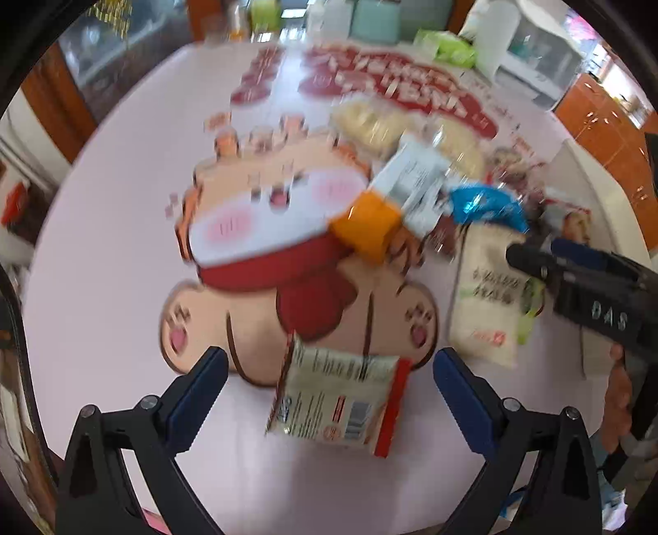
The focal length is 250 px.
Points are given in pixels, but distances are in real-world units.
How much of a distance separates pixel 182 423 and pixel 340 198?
0.192m

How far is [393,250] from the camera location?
0.193m

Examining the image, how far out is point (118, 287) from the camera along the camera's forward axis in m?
0.164

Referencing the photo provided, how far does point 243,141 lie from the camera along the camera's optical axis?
0.224 metres

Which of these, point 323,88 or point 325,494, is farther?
point 323,88

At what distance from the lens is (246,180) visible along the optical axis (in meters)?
0.206

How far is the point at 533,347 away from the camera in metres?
0.173

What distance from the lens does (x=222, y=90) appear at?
26.5cm

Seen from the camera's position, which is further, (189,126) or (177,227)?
(189,126)

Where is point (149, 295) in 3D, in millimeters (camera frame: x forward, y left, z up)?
(165, 142, -13)

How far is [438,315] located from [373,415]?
0.088 meters

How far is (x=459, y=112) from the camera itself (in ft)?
0.947

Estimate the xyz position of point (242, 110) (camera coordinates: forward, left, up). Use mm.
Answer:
(245, 103, 203)

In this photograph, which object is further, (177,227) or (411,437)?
(177,227)

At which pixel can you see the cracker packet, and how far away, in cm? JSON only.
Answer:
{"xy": [485, 305], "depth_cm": 16.2}

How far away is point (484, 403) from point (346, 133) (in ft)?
0.827

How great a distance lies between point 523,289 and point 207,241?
0.269 m

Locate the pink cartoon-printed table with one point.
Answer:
(103, 247)

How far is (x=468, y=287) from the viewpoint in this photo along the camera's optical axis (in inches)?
6.86
